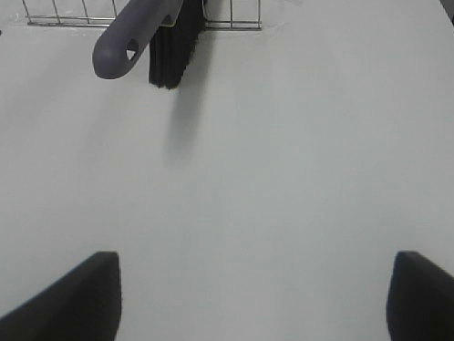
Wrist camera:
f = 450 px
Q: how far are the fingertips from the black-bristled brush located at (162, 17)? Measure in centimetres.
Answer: 32.3cm.
